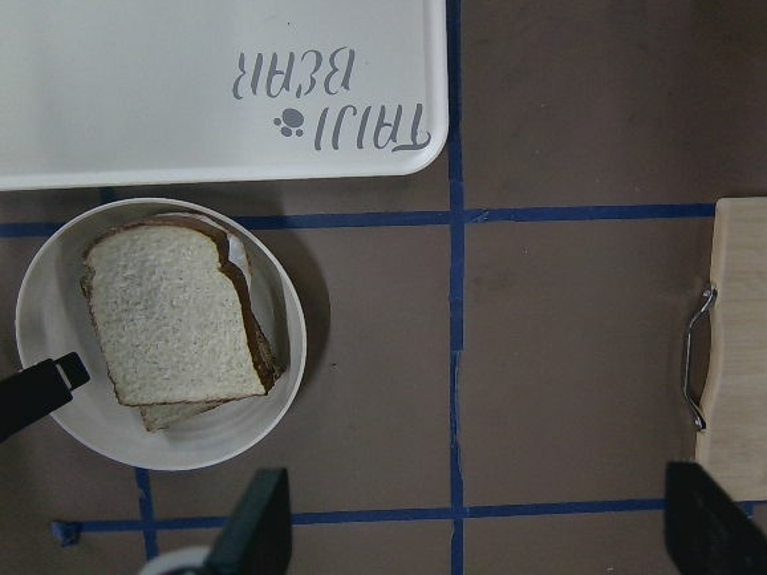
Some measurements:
the plate at (55, 328) ahead of fingertips along the gripper's axis - 28.2 cm
left or right from the jaws to the bread at (187, 349) - left
in-plane offset from the gripper's centerline to the tray at (163, 60) - left 19.0 cm, up 16.0 cm
TCP approach offset of the bread at (187, 349) - 26.9 cm
the plate at (55, 328) left-right relation to gripper - left
